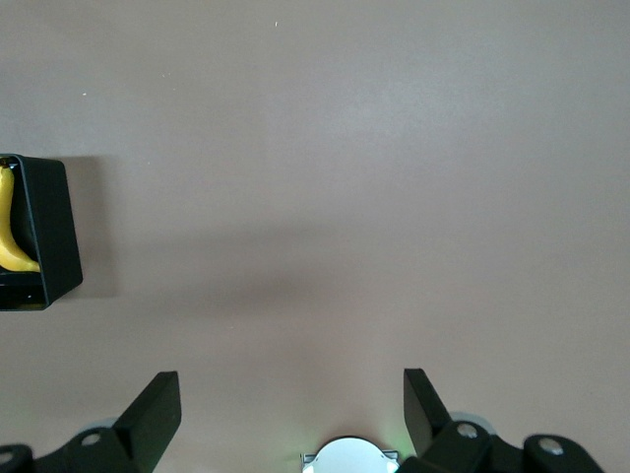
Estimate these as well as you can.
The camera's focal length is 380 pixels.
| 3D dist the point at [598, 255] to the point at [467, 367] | 11.5 inches |
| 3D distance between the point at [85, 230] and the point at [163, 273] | 6.3 inches |
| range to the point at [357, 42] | 23.3 inches |
